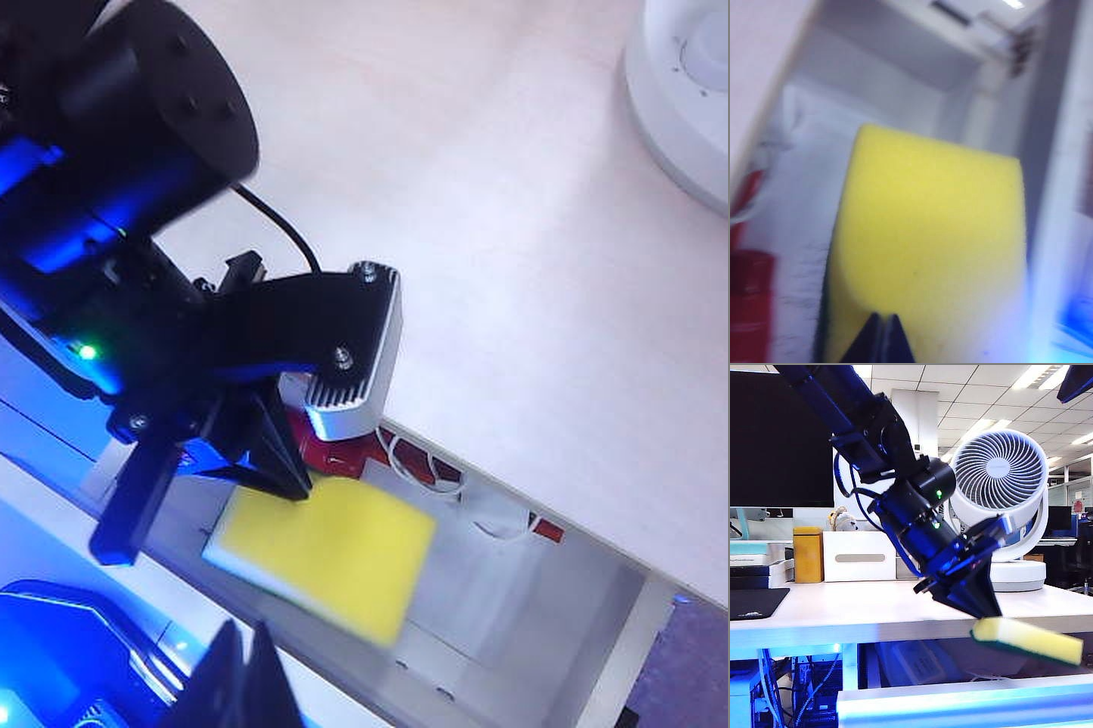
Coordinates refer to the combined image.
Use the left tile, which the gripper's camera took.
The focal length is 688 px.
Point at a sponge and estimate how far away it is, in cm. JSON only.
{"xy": [327, 554], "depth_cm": 34.1}
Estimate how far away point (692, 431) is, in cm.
34.6
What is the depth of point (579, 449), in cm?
35.0
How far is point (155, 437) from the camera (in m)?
0.277
